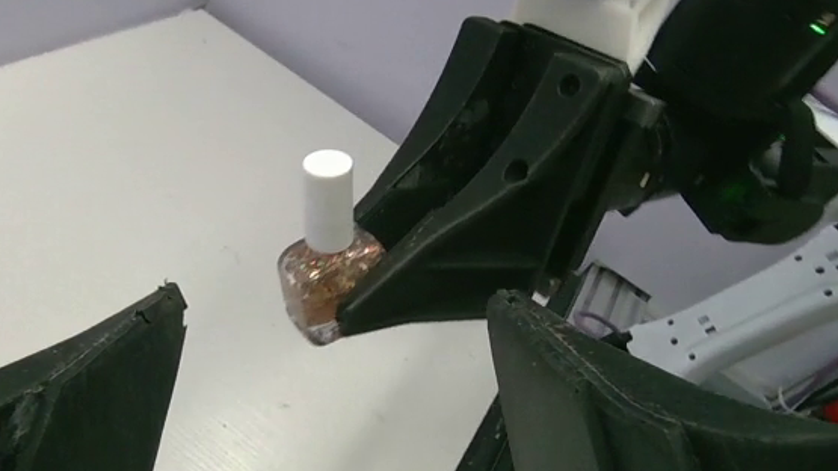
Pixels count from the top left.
For a two-finger grasp, how wide is the white cap @ [328, 169]? Looks like 0.6 inches.
Report the longest visible dimension of the white cap @ [328, 169]. Looks like 1.3 inches.
Estimate how far the white cap @ [328, 169] lies from the glitter polish bottle @ [322, 266] in the physical scene. Close to 1.4 inches.
